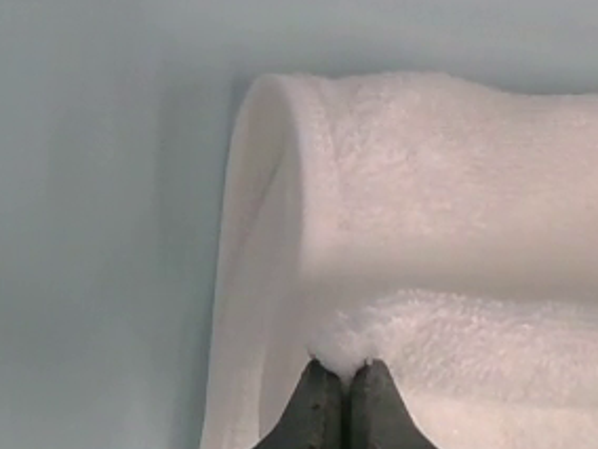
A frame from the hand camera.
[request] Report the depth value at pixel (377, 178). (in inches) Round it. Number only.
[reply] 8
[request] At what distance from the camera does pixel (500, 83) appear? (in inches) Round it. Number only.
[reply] 9
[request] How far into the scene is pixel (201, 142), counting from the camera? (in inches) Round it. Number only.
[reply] 9
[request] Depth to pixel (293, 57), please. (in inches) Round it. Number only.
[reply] 9
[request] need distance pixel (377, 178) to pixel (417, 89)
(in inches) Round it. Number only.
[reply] 1
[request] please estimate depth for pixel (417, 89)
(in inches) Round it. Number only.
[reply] 8
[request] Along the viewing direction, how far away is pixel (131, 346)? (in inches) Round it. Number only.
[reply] 8
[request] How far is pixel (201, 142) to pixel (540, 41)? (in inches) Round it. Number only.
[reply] 4
